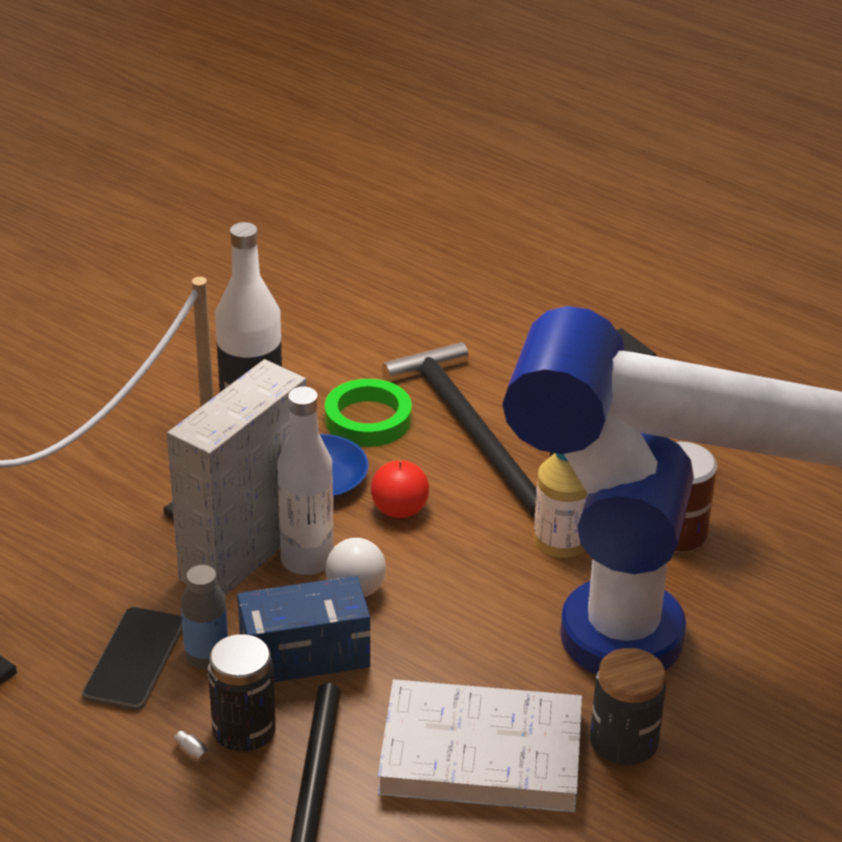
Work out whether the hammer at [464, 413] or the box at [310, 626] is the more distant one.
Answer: hammer
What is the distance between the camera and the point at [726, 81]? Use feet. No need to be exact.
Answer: 10
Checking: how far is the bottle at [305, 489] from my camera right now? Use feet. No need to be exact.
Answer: 7
